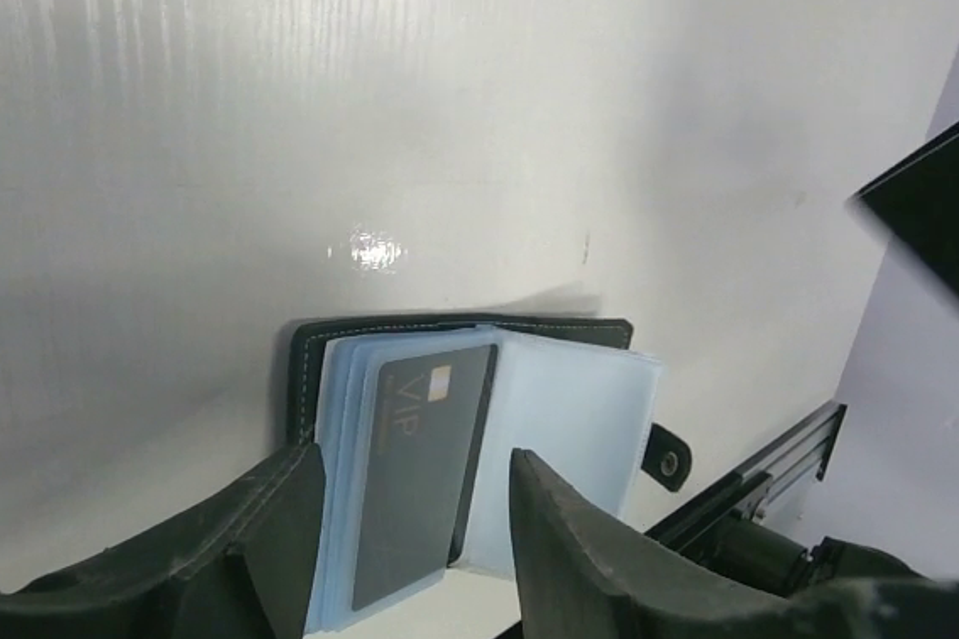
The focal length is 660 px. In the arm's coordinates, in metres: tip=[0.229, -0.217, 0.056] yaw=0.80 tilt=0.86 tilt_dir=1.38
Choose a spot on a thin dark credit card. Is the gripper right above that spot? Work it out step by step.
Thin dark credit card: pixel (433, 394)
Spot straight below the gripper: (297, 385)
Offset right in the image ~ 0.044 m
Offset up in the image ~ -0.015 m
Image right, in the arm's axes = (cos(yaw), sin(yaw)) = (cos(0.80), sin(0.80)) = (0.697, 0.717)
Image up, in the arm's axes = (-sin(yaw), cos(yaw)) = (-0.717, 0.697)
Move = offset right * image right + offset up * image up = 0.044 * (0.697, 0.717) + (-0.015) * (-0.717, 0.697) = (0.041, 0.021) m
New position = tip + move = (0.229, -0.217) + (0.041, 0.021) = (0.270, -0.196) m
Length of the move = sqrt(0.041**2 + 0.021**2) = 0.046 m
Lined up (within 0.02 m)? 0.046 >= 0.02, so no
